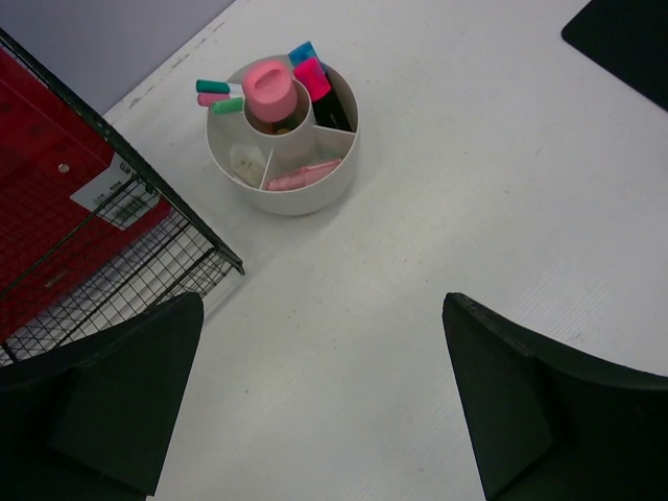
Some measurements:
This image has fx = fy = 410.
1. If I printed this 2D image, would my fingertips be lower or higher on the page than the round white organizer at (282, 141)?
Lower.
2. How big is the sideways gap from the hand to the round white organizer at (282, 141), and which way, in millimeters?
Left: 42 millimeters.
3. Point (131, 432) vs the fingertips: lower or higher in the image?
Lower.
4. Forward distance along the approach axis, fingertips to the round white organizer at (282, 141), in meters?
0.224 meters.
